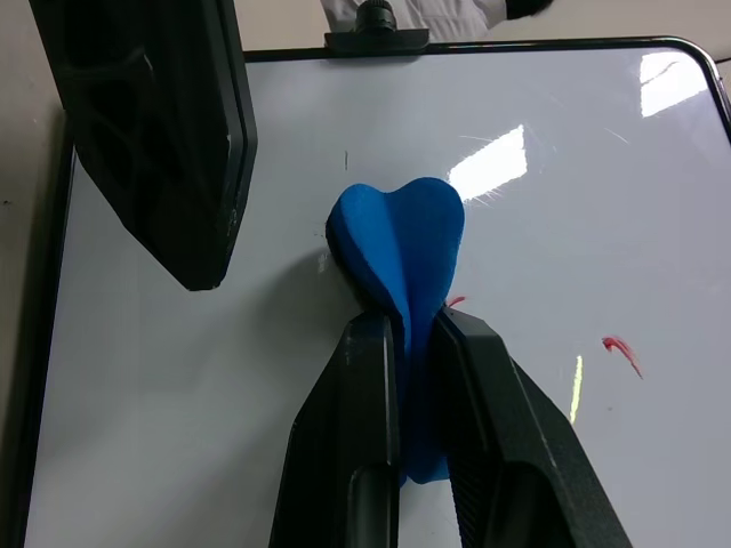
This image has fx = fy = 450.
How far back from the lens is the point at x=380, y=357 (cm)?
7.1
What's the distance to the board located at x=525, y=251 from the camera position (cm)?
11.8
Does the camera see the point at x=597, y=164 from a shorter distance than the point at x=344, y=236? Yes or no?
no
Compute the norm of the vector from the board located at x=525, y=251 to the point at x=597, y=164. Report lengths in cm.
3.7
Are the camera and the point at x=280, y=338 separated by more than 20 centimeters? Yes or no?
no
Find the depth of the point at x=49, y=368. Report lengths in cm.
10.1
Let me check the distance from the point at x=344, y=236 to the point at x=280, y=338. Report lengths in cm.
2.8
